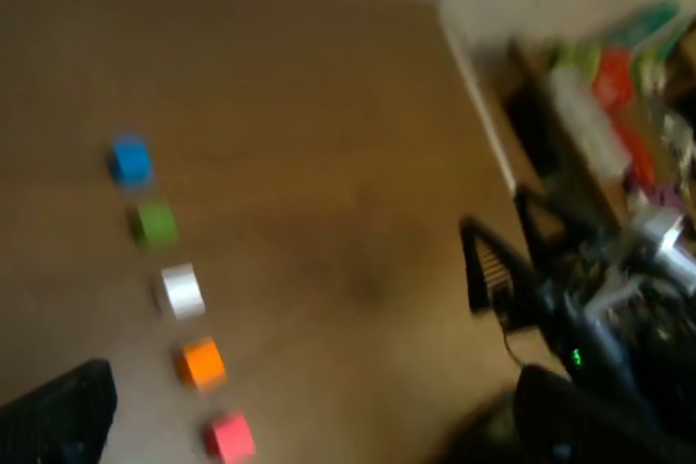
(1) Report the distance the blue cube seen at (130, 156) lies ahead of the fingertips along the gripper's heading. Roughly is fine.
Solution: roughly 262 mm
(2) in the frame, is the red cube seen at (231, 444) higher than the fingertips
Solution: no
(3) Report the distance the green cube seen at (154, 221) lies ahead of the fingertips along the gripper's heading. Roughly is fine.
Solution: roughly 231 mm
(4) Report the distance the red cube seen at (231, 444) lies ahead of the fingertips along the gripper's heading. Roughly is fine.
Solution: roughly 140 mm
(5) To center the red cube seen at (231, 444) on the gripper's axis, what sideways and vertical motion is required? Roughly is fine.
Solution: left: 70 mm, down: 215 mm
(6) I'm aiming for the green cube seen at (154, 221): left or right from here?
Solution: left
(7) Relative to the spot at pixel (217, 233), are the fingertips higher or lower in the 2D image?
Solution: lower
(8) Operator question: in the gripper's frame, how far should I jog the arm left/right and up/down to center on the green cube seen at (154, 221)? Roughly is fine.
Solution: left: 142 mm, down: 70 mm
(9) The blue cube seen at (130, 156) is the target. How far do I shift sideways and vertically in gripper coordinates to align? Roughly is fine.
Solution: left: 168 mm, down: 25 mm
